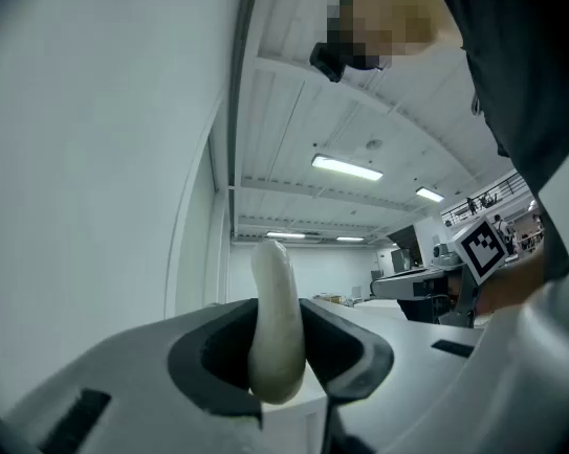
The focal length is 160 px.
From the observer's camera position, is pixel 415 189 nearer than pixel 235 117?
No

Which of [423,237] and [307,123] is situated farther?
[423,237]

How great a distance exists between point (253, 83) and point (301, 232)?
4.701 m

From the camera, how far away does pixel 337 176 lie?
2.902m

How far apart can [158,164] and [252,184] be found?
101.81 inches

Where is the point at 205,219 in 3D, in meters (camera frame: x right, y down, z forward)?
(-1.025, -0.099, 1.920)

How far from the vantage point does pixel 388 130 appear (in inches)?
71.89

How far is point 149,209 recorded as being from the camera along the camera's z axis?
0.308 meters

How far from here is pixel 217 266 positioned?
213.0 centimetres

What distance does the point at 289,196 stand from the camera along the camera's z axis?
3558mm

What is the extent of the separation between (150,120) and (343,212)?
4681 millimetres

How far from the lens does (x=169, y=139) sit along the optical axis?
1.139 feet

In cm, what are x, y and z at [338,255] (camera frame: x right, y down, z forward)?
(228.3, 121.4, 641.5)

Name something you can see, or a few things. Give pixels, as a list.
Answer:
- soap (277, 323)

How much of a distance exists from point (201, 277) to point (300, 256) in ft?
15.330

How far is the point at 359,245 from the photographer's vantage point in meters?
6.553

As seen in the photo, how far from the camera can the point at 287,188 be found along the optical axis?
3.042 meters

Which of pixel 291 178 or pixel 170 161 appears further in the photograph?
pixel 291 178
